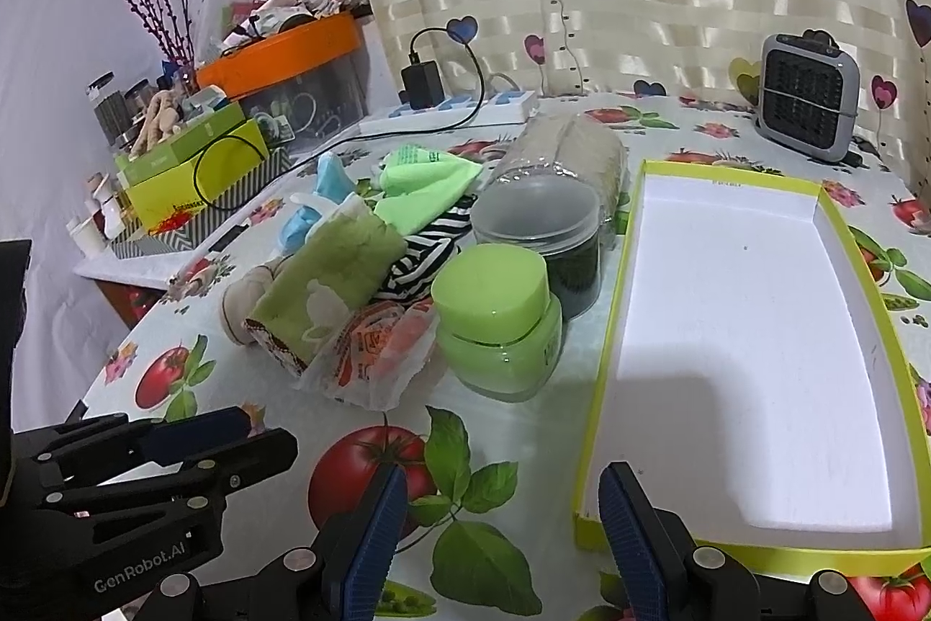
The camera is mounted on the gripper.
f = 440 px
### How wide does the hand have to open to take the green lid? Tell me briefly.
About 5 cm, judging by the image.

